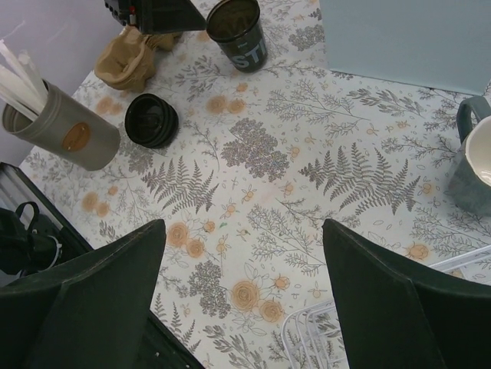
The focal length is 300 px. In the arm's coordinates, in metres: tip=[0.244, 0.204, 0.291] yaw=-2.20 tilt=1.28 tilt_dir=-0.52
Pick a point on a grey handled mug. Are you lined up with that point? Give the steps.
Grey handled mug: at (469, 184)
Spot straight below the gripper: (318, 278)
Gap right in the picture ~ 0.161 m
Gap up in the picture ~ 0.073 m
Picture right, in the arm's axes = (cos(yaw), sin(yaw)) = (cos(-2.20), sin(-2.20)) = (-0.589, -0.808)
Picture up, in the arm's axes = (-sin(yaw), cos(yaw)) = (0.808, -0.589)
Move = gap right * picture right + gap up * picture up = 0.161 * (-0.589, -0.808) + 0.073 * (0.808, -0.589) = (-0.036, -0.173) m
New position = tip + move = (0.244, 0.204) + (-0.036, -0.173) = (0.208, 0.031) m
Length of the move = sqrt((-0.036)**2 + (-0.173)**2) = 0.177 m
Lined up (within 0.02 m)? 0.177 >= 0.02, so no
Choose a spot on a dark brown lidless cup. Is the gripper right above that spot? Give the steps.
Dark brown lidless cup: at (234, 27)
Spot straight below the gripper: (318, 278)
Gap right in the picture ~ -0.091 m
Gap up in the picture ~ 0.389 m
Picture right, in the arm's axes = (cos(yaw), sin(yaw)) = (cos(-2.20), sin(-2.20)) = (-0.589, -0.808)
Picture up, in the arm's axes = (-sin(yaw), cos(yaw)) = (0.808, -0.589)
Move = gap right * picture right + gap up * picture up = -0.091 * (-0.589, -0.808) + 0.389 * (0.808, -0.589) = (0.368, -0.156) m
New position = tip + move = (0.244, 0.204) + (0.368, -0.156) = (0.612, 0.048) m
Length of the move = sqrt(0.368**2 + (-0.156)**2) = 0.400 m
Lined up (within 0.02 m)? 0.400 >= 0.02, so no
